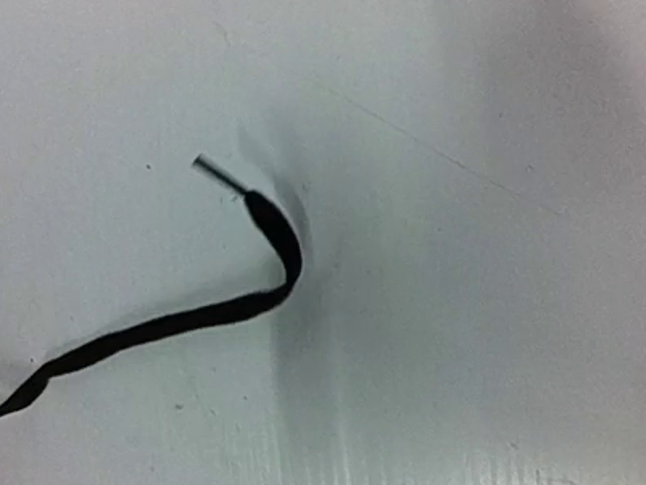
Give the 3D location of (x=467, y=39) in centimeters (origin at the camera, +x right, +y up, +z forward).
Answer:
(4.4, 6.3, 16.0)

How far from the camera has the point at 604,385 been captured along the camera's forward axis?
139mm

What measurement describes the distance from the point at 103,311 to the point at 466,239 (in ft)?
0.464

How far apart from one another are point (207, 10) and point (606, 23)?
14.2 centimetres

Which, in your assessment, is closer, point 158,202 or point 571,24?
point 571,24

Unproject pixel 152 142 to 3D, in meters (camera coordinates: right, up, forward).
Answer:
(-0.065, 0.039, 0.204)

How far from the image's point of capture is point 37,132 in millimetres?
232

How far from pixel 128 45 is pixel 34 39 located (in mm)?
71

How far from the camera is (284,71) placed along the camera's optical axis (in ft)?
0.603

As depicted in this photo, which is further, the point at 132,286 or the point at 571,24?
the point at 132,286

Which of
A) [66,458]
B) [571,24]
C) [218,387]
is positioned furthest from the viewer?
[66,458]

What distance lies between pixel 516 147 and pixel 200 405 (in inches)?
5.37

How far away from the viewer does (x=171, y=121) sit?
0.659 feet

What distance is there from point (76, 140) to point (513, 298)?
185 millimetres

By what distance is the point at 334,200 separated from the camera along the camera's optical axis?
0.174m

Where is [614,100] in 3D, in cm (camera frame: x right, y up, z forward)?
(8.4, 4.3, 14.3)

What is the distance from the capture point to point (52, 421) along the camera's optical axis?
0.721 ft

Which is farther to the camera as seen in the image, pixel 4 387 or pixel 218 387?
pixel 4 387

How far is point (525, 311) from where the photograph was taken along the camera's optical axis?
0.491 ft

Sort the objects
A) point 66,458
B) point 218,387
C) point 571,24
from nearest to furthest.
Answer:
point 571,24 → point 218,387 → point 66,458

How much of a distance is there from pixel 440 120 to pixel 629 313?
0.079 meters

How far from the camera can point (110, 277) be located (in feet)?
0.683

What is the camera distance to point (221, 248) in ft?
0.619
